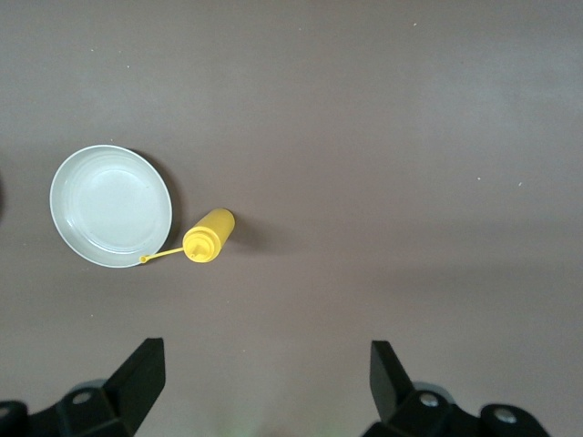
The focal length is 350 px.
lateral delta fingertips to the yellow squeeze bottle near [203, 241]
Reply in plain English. The horizontal offset in the image from the tool tip to the yellow squeeze bottle near [203, 241] is 96 millimetres to the left.
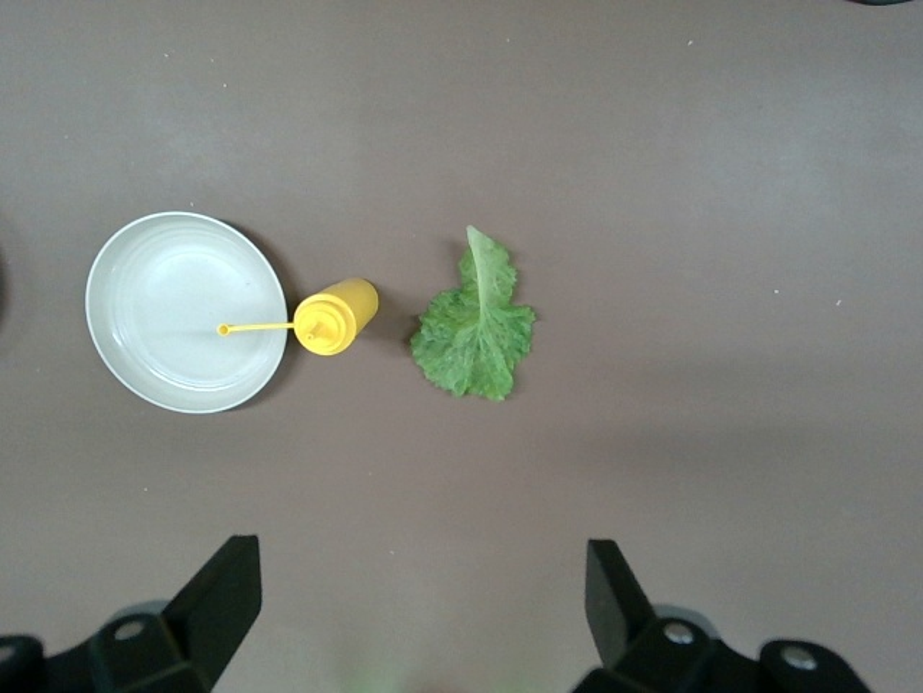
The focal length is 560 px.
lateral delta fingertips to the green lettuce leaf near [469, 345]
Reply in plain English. The horizontal offset in the image from the tool tip to the green lettuce leaf near [469, 345] is 19 millimetres to the right.
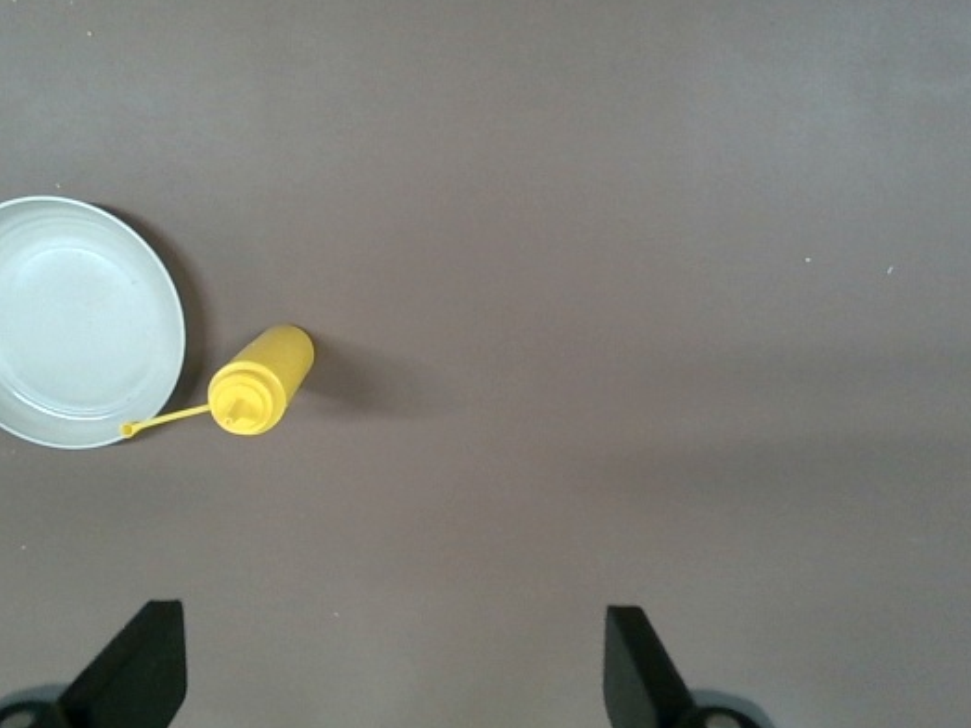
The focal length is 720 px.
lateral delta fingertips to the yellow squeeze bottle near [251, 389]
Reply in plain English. The horizontal offset in the image from the tool tip to the yellow squeeze bottle near [251, 389] is 104 millimetres to the left.
